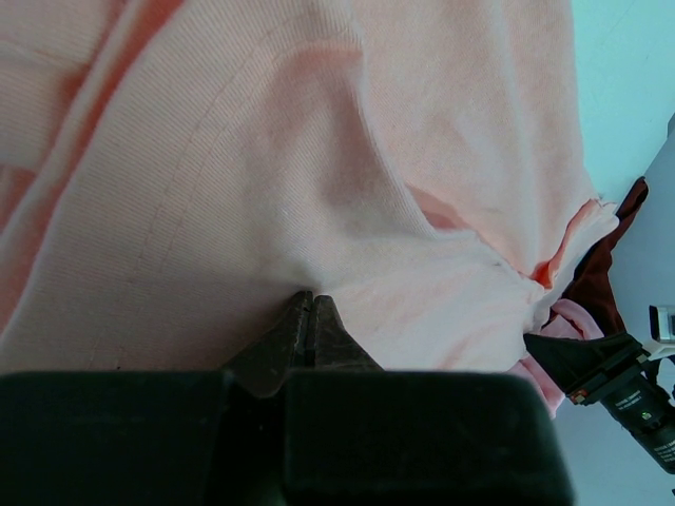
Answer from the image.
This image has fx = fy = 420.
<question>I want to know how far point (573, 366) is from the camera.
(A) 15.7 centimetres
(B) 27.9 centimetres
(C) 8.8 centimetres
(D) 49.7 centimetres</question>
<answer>D</answer>
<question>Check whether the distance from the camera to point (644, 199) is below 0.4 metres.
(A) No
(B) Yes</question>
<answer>A</answer>
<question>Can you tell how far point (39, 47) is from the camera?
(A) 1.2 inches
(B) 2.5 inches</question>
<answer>B</answer>
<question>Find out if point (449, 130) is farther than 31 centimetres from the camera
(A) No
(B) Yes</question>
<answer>A</answer>
